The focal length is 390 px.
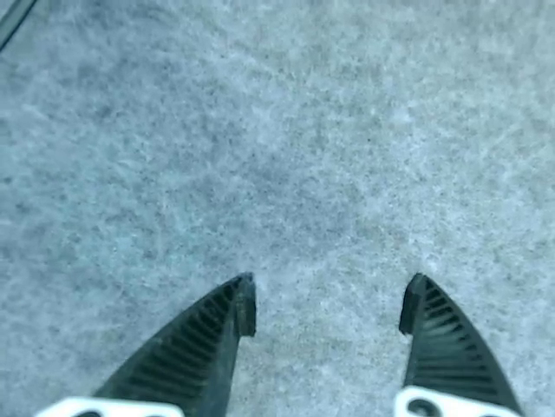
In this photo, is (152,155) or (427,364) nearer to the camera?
(427,364)

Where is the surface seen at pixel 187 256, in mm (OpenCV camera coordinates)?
(-36, 17, 140)

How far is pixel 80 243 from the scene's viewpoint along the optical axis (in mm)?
137

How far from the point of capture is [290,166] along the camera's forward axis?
14.4 centimetres

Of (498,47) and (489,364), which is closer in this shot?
(489,364)

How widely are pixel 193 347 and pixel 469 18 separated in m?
0.153

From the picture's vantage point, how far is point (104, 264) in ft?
0.452

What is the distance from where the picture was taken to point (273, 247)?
0.468 ft

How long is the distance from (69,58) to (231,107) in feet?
0.193

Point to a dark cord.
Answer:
[16,20]

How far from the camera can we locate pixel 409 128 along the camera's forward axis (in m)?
0.148

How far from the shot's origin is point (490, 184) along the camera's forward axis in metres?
0.150

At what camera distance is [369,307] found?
0.145m

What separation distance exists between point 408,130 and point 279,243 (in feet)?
0.211

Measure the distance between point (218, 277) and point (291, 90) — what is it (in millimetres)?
73

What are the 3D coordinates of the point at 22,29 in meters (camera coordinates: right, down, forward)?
(-0.094, -0.063, 0.137)

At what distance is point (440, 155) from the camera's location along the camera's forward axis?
0.149 metres
